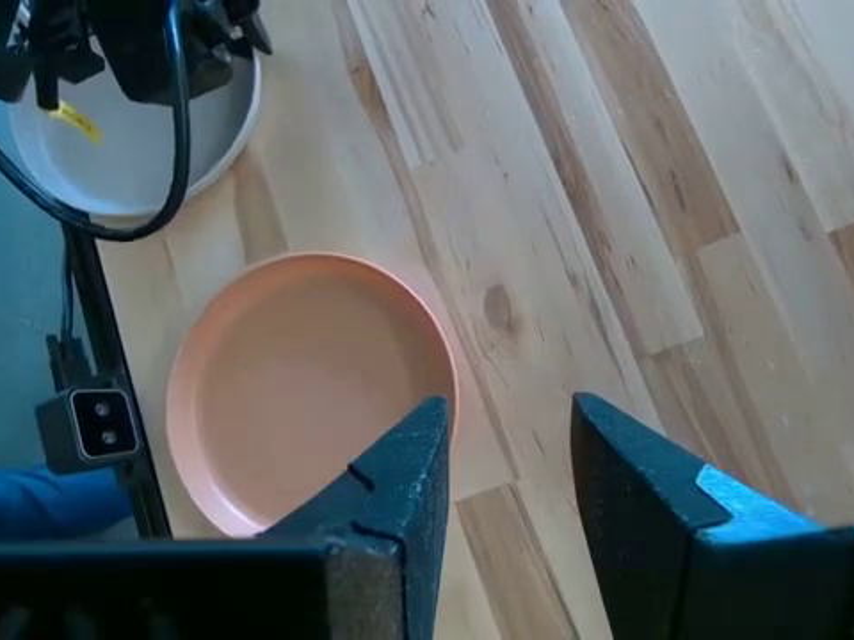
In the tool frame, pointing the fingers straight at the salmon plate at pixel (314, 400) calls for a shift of 10 centimeters left and 12 centimeters down.
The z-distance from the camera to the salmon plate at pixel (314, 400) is 37 centimeters.
